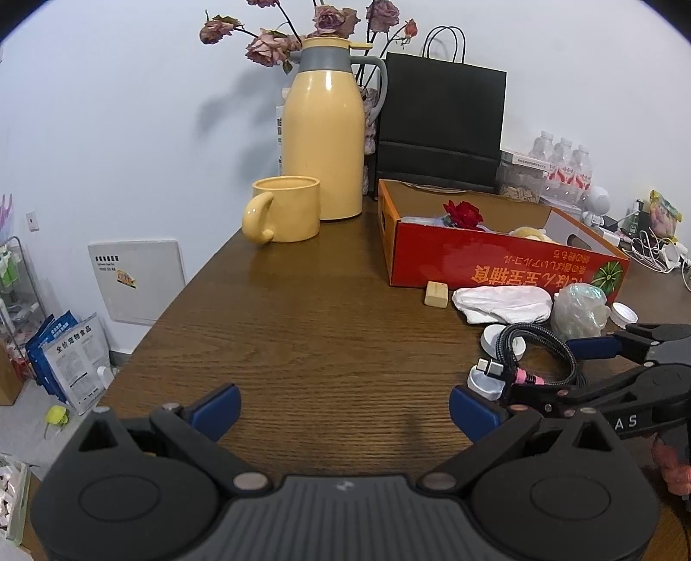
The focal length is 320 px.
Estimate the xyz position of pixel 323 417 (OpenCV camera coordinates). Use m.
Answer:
(-0.014, 0.067, 0.194)

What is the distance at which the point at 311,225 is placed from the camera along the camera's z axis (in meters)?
0.44

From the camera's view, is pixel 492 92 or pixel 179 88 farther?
pixel 179 88

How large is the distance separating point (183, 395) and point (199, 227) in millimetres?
752

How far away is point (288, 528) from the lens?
46mm

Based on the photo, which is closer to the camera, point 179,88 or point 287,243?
point 287,243

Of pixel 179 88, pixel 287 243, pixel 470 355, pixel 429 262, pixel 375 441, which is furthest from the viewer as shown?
pixel 179 88

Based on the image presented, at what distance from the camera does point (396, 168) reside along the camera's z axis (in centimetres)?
60.9

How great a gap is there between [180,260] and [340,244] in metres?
0.67

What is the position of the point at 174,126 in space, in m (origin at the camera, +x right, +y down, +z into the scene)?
(-0.458, -0.494, 0.661)

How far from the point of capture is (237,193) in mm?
764

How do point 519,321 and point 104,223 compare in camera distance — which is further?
point 104,223

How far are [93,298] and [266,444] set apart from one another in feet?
4.15

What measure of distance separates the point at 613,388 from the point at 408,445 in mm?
126

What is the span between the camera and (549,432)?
0.08m

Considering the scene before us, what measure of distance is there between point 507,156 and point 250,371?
2.032ft

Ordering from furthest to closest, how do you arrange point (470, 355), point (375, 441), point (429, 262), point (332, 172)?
point (332, 172) → point (429, 262) → point (470, 355) → point (375, 441)

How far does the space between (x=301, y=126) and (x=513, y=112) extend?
1.784 ft

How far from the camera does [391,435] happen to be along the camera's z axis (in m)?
0.18

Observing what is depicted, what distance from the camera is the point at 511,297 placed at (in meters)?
0.30

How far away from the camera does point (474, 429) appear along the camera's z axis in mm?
113

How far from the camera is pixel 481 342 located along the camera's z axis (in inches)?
9.95

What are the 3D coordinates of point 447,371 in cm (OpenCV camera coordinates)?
(7.7, 4.5, 23.3)
